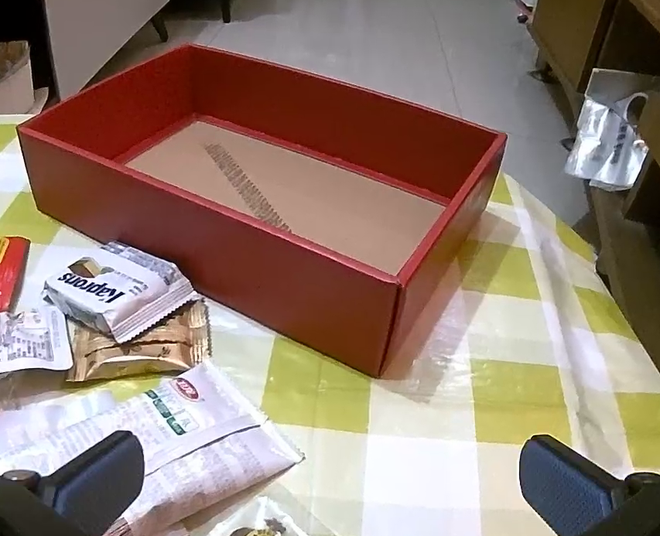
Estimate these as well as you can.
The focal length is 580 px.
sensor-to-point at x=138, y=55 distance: 123.5 cm.
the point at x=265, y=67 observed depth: 43.6 cm.
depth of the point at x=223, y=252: 29.8 cm.
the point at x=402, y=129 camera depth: 40.9 cm.
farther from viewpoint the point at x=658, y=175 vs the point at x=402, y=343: The point at x=658, y=175.
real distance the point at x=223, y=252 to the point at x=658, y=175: 58.5 cm.
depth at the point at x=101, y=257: 32.7 cm.
